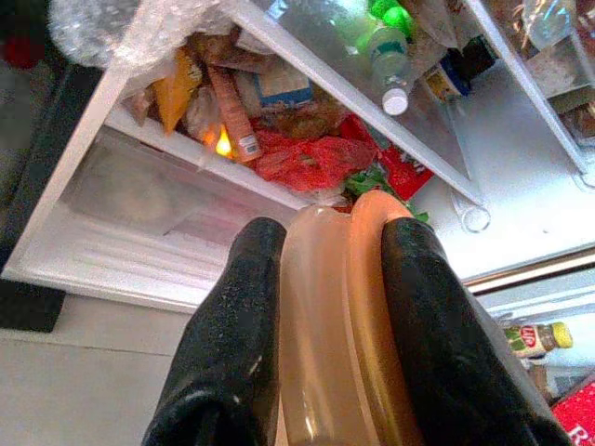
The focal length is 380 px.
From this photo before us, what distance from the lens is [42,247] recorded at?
0.62 m

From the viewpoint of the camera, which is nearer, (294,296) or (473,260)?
(294,296)

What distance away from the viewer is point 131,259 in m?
0.73

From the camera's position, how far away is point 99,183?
24.11 inches

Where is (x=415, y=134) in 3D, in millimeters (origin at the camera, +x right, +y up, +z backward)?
(174, 134, -590)

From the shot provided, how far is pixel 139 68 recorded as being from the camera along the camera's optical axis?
0.863ft

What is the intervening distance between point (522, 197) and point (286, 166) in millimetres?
415

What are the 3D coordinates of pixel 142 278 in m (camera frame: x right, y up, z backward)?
(-0.309, -0.111, -0.732)

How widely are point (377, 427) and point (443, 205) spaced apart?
75.8 centimetres

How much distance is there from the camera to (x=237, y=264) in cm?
7.6

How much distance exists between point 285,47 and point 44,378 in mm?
660

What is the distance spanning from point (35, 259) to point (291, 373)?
2.277 feet

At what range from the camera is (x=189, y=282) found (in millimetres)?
804

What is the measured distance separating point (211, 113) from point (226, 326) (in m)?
0.53

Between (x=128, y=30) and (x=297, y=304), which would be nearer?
(x=297, y=304)

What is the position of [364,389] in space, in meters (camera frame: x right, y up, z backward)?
(0.010, -0.029, -0.064)

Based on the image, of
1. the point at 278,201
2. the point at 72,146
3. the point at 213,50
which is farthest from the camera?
the point at 278,201

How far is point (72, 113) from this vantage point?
309mm

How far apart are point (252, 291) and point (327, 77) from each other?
1.350 ft

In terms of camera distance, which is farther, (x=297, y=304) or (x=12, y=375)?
(x=12, y=375)

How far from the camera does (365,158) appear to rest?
654mm

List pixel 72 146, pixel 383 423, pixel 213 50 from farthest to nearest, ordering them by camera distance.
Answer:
pixel 213 50, pixel 72 146, pixel 383 423

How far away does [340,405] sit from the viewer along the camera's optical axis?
6.4cm
